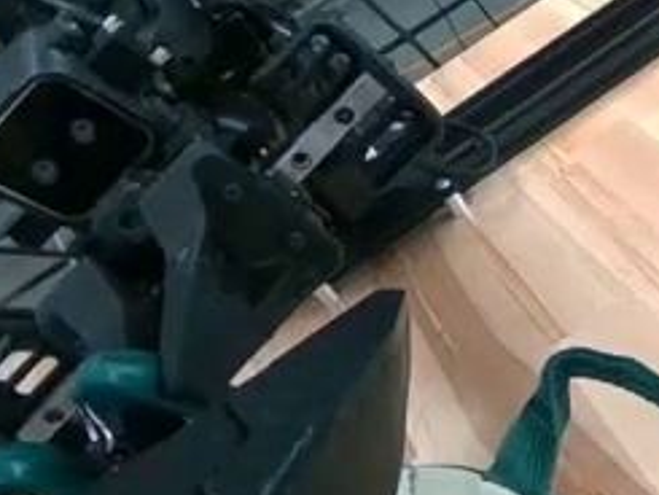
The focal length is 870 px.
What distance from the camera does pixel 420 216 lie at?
0.602 metres

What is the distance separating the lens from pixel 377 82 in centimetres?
29.8

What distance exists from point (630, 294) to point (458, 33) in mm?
2488

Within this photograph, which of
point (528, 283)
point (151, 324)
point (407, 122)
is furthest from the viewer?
point (528, 283)

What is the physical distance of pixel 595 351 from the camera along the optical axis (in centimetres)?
44.1

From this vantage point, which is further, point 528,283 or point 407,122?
point 528,283

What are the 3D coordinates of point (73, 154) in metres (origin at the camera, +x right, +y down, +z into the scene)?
(-0.083, -0.032, 0.310)

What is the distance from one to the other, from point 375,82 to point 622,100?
1.122 feet

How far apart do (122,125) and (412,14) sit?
9.537ft

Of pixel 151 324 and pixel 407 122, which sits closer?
pixel 151 324

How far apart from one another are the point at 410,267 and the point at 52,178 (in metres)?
0.308

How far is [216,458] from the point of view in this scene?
69mm

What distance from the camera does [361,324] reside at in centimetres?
9.5

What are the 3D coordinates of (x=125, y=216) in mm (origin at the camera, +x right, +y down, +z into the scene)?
(-63, -11, 297)

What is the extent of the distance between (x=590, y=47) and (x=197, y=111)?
1.329 feet

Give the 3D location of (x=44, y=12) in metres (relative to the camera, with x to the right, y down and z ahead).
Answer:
(-0.103, -0.088, 0.339)

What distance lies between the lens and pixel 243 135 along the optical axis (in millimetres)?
297

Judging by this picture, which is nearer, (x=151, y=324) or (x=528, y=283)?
(x=151, y=324)

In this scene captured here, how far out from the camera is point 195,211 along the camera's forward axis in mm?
267

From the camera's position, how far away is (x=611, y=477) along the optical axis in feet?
1.269

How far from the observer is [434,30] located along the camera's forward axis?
2935 millimetres

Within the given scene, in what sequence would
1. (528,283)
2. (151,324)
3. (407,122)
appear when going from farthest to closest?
(528,283)
(407,122)
(151,324)

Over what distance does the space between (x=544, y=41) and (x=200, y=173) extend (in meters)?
0.488
